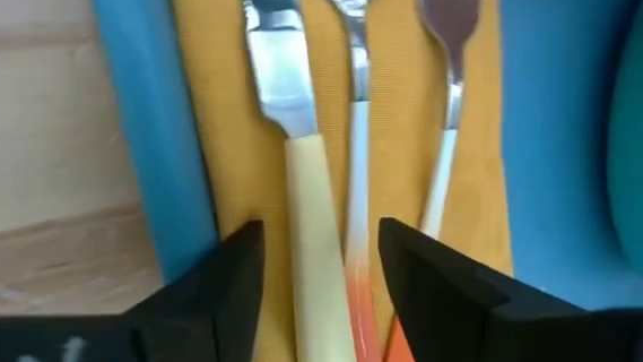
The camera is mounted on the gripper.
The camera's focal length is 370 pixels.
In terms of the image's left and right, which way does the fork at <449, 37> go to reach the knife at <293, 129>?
left
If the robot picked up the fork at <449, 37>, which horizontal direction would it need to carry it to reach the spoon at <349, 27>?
left
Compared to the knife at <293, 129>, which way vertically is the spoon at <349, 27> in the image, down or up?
up
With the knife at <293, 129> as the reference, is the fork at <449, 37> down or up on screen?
up
